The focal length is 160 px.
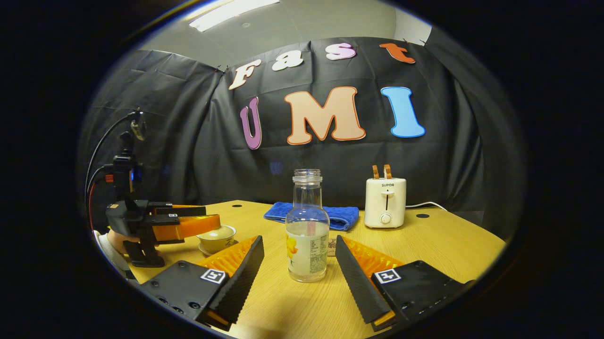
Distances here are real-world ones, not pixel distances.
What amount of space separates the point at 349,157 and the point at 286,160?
0.314 m

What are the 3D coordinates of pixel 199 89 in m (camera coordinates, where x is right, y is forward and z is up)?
(-0.941, 0.914, 0.875)

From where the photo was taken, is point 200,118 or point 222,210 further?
point 200,118

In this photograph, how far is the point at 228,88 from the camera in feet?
3.172

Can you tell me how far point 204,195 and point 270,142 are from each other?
25.23 inches

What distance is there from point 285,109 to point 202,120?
75.6 cm

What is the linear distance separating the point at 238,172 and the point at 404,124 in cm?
97.3

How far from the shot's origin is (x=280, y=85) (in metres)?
0.774

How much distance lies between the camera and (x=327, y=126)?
67.2 cm

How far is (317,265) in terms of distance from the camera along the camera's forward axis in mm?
170

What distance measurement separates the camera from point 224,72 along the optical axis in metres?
1.039

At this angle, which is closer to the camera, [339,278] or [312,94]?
[339,278]

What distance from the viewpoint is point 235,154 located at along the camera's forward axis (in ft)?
2.945

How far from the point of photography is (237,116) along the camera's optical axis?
89.9 centimetres

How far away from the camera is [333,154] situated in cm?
66.6

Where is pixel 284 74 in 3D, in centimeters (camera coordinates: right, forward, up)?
(-11.4, 76.6, 72.3)

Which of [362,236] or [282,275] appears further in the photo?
[362,236]
